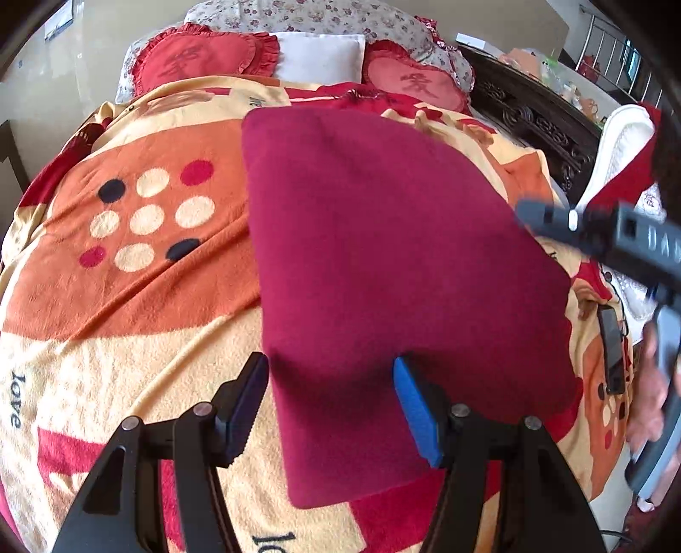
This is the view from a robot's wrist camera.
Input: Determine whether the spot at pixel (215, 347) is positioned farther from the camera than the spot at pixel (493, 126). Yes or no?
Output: No
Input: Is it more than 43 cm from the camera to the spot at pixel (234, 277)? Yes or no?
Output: No
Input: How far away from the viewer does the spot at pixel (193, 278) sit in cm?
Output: Roughly 18.1 cm
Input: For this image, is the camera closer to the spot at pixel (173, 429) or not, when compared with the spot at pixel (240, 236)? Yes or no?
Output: Yes
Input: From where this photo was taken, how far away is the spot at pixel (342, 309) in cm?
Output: Roughly 11.8 cm
